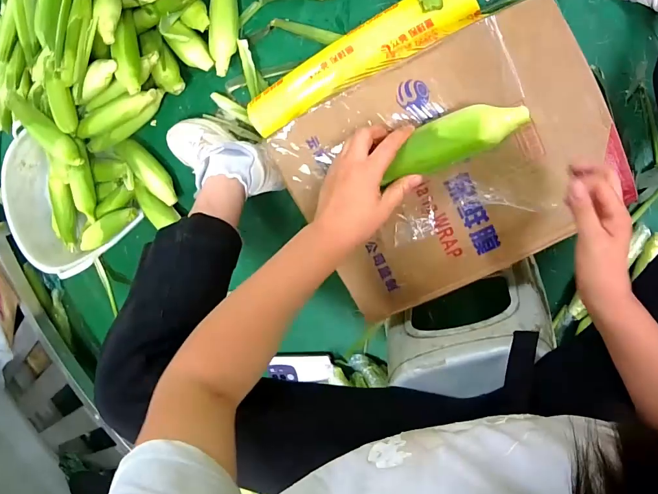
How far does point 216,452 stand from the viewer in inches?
11.17

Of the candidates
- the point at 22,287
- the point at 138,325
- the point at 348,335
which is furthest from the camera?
the point at 22,287

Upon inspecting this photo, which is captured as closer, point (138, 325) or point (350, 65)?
point (138, 325)

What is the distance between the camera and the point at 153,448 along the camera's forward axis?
9.10 inches

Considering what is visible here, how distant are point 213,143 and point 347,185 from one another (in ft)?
1.091

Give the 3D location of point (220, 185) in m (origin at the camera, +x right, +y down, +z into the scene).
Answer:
(-0.178, -0.099, 0.632)

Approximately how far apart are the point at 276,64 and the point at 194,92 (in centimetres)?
19.2

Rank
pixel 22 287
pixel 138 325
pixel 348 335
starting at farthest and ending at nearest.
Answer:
pixel 22 287
pixel 348 335
pixel 138 325

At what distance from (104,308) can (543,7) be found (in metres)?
1.196

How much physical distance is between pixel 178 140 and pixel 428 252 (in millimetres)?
516

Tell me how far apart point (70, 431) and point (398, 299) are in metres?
1.389

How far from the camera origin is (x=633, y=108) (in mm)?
535

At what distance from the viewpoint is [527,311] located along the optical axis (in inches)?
19.55

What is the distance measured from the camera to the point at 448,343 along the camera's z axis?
0.491 metres

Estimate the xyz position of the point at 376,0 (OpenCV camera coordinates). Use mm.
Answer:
(81, -433, 602)

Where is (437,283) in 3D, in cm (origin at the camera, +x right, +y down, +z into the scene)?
(14.7, 5.1, 53.0)

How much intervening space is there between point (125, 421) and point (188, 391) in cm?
17.0

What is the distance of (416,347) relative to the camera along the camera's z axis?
1.704 feet

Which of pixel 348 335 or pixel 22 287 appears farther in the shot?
pixel 22 287

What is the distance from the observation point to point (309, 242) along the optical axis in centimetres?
42.9

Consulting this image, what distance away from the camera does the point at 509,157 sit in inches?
17.55

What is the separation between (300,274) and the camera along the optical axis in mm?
415
